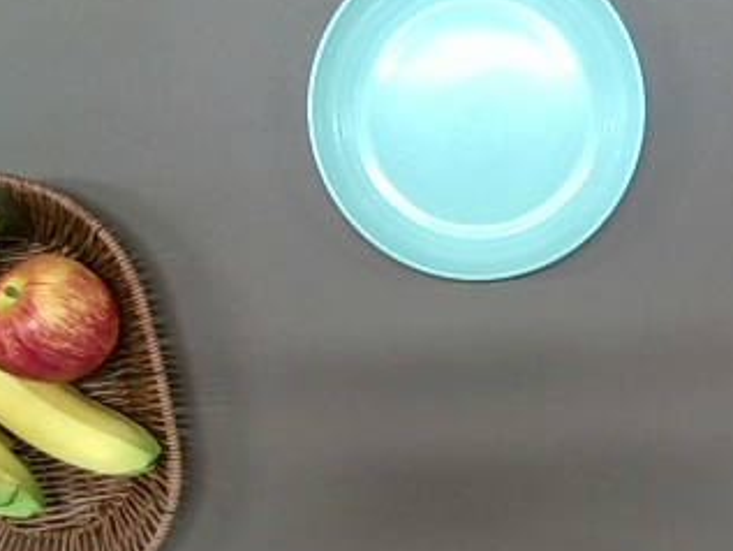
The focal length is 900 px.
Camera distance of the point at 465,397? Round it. ~0.57 m
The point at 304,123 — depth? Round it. ~0.56 m
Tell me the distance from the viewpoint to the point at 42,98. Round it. ~0.59 m
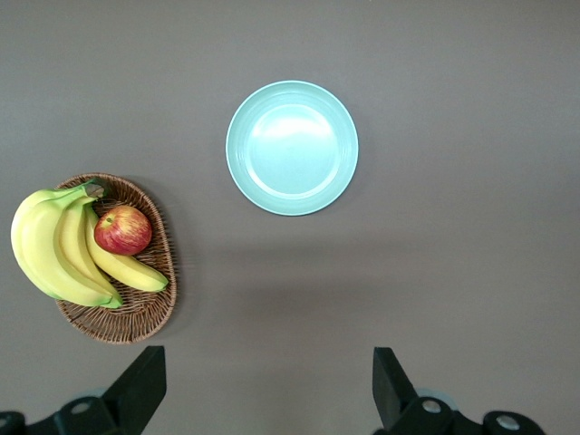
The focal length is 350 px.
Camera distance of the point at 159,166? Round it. ~0.56 m
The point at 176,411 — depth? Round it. ~0.62 m
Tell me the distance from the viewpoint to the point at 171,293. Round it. ~0.56 m
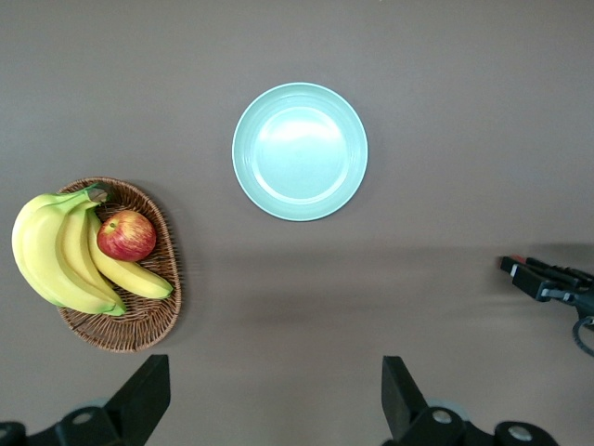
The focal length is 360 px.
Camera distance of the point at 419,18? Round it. ~0.51 m
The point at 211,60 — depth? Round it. ~0.53 m
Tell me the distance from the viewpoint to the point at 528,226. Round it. ~0.55 m
